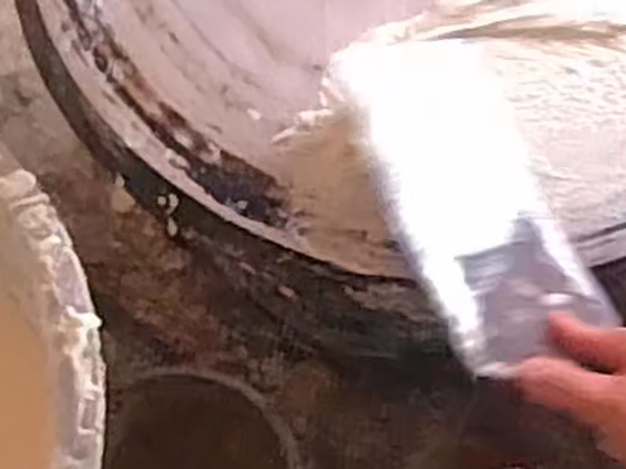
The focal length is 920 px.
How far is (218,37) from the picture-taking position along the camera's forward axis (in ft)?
2.078

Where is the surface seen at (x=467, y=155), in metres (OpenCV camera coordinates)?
(0.101, -0.052, 0.592)

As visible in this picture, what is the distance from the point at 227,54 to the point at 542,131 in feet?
0.727

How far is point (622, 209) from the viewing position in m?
0.592

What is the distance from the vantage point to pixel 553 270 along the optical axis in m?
0.565

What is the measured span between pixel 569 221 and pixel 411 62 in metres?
0.147

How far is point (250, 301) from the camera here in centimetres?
129.4

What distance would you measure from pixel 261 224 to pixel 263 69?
10.8cm

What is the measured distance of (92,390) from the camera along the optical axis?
0.611 meters

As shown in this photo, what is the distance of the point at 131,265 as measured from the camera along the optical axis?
1.328 m

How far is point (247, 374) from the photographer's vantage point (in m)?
1.299

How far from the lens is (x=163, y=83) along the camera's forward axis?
0.627 metres

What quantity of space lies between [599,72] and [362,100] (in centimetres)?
17.0

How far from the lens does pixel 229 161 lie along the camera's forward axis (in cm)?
61.1

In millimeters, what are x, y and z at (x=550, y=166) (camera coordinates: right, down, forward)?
(158, -45, 598)

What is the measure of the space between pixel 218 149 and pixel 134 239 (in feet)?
2.423

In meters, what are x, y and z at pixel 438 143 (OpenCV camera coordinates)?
(0.082, -0.059, 0.590)
